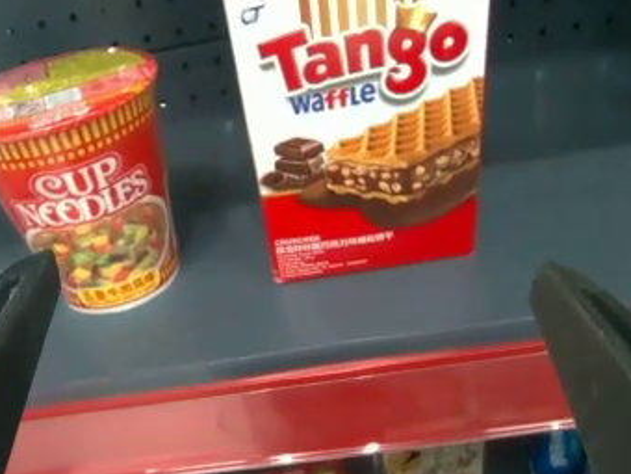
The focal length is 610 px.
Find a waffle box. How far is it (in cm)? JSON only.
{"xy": [355, 41], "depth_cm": 22.6}
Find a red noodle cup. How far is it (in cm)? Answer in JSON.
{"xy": [51, 125], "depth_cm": 23.3}
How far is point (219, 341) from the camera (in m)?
0.275
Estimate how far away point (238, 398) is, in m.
0.260
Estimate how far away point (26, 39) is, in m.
0.471
